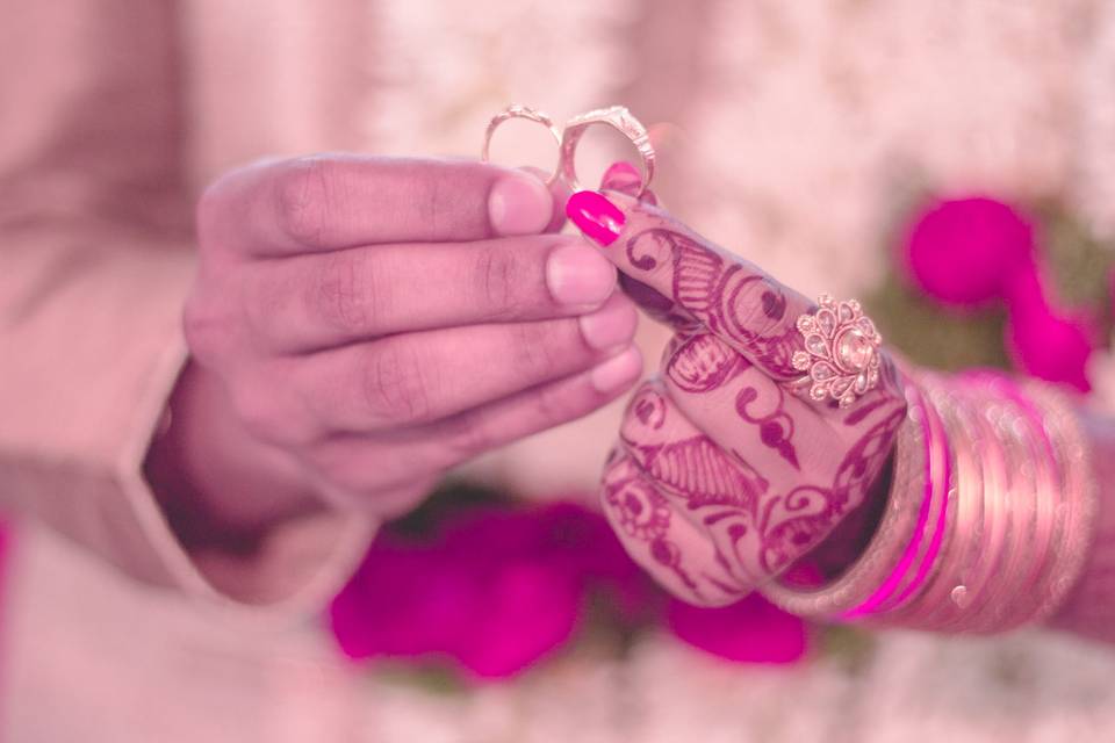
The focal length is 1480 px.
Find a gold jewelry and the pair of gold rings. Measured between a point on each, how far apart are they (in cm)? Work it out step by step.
Gold jewelry: at (837, 352), depth ~ 32.0 cm
Pair of gold rings: at (575, 136), depth ~ 34.6 cm
Offset across the image ~ 7.6 cm
Depth offset = 34.6 - 32.0 = 2.6 cm
Distance = sqrt(offset across the image**2 + depth offset**2) = sqrt(7.6**2 + 2.6**2) = 8.0 cm
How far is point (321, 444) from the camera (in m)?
0.370
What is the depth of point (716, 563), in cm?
34.3
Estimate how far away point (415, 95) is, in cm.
49.0
